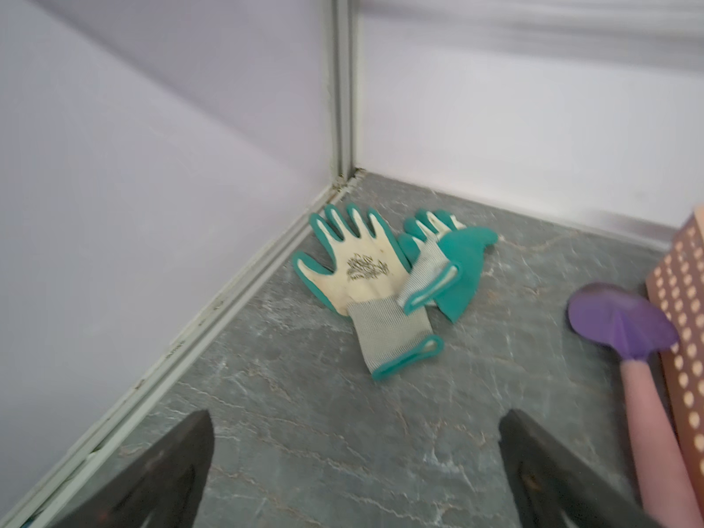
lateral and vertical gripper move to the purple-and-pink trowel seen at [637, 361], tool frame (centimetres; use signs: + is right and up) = +22.2, -8.0
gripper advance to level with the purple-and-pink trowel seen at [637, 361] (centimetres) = 10.9
